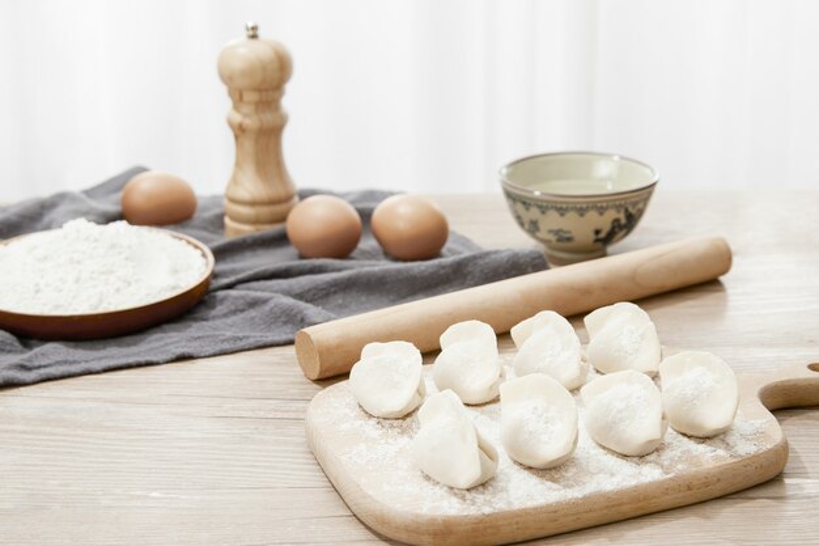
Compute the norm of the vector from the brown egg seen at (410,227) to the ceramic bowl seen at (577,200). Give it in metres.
about 0.127 metres

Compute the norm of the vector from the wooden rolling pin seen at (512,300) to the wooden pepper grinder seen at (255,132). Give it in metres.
about 0.290 metres

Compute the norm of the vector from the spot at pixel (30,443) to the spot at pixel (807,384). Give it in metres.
about 0.472 metres

